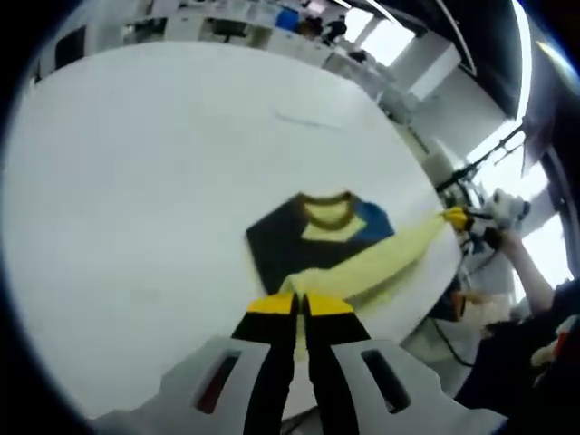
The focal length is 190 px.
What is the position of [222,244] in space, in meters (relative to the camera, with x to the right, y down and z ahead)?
(-0.100, 0.042, 0.240)

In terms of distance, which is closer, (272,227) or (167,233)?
(167,233)

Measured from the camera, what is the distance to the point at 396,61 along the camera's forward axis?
2.938 meters

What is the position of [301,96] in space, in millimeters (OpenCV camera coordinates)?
(11, -374, 542)

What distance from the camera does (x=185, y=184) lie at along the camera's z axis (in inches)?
9.82

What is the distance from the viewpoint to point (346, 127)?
1.873 feet

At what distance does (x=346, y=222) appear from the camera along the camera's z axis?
0.355 meters

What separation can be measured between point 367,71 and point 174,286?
8.523 ft

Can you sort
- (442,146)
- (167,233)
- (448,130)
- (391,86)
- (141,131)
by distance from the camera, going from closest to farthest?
(167,233) < (141,131) < (442,146) < (391,86) < (448,130)

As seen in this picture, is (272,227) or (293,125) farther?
(293,125)

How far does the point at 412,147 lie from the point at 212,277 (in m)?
4.410

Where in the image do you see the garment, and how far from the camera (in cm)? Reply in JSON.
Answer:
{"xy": [313, 237], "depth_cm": 30.4}

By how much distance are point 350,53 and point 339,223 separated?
9.959ft

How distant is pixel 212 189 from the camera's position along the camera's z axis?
267 mm

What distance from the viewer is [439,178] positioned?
182.0cm

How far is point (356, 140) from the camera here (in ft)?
1.824

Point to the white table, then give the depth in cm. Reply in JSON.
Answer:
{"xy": [137, 199], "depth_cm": 20.1}

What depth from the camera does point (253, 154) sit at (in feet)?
1.101

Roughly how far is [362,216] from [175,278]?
0.351 metres
